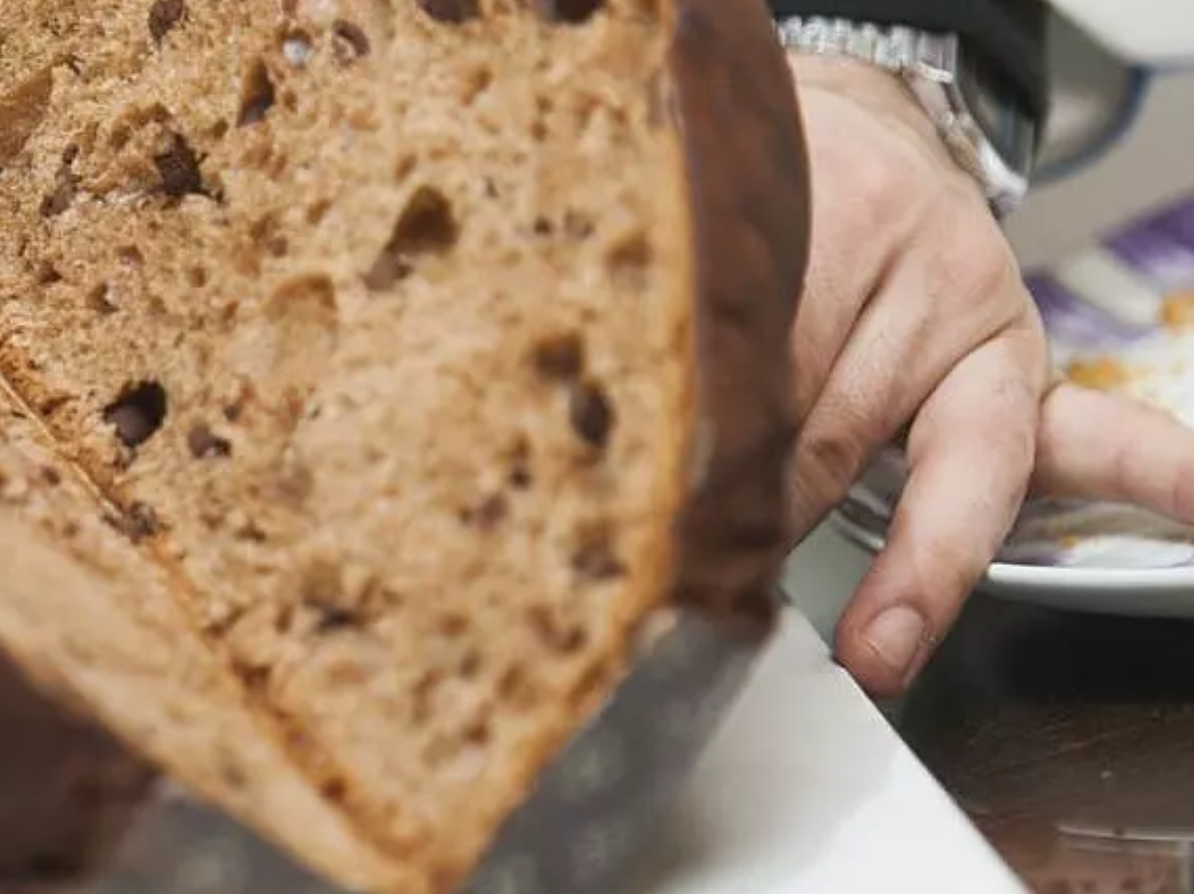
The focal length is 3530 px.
[request] Work out how far the wristwatch is from the camera's viewpoint. (Unit: centimeters)
[reply] About 69.5 centimetres.
